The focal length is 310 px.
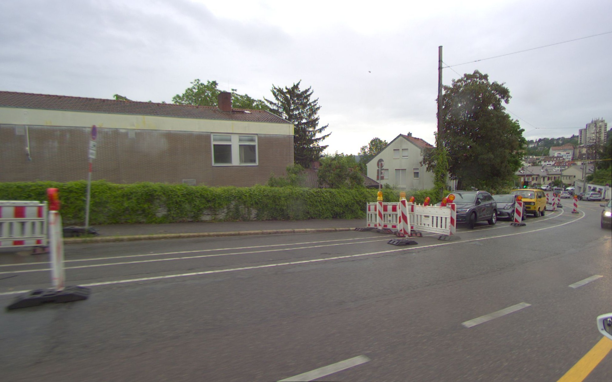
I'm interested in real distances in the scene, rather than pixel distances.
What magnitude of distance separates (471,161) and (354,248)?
3425 cm

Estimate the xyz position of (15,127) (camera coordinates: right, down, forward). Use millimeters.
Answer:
(-14971, -3227, 16060)

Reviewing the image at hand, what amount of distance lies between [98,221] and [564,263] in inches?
506

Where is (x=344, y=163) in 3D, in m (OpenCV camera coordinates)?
(1.79, -1.40, 15.56)

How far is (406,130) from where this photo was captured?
48815 mm

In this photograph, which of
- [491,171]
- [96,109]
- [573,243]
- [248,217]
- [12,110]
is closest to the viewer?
[573,243]

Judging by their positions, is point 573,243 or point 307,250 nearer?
point 573,243

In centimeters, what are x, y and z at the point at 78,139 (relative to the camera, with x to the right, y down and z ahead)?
(-1274, -285, 1737)

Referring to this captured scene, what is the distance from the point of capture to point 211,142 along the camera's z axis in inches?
823

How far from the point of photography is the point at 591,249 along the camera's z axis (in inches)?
333

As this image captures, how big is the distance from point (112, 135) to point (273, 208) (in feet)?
38.3

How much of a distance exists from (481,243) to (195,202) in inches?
377

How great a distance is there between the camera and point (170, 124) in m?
19.6

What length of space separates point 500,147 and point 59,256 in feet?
126

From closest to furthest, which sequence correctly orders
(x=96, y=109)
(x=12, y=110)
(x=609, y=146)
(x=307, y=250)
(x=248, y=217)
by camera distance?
(x=248, y=217)
(x=307, y=250)
(x=12, y=110)
(x=96, y=109)
(x=609, y=146)

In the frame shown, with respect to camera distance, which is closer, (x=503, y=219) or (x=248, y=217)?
(x=248, y=217)

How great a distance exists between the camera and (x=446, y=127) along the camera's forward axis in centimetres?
4002

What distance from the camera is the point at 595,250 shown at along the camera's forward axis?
8.24 metres

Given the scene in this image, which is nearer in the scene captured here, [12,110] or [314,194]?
[314,194]

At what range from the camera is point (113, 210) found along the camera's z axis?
10433 millimetres

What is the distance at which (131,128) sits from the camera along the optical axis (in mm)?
18596

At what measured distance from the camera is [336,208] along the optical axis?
14.9 m

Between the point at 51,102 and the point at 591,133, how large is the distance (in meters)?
91.0
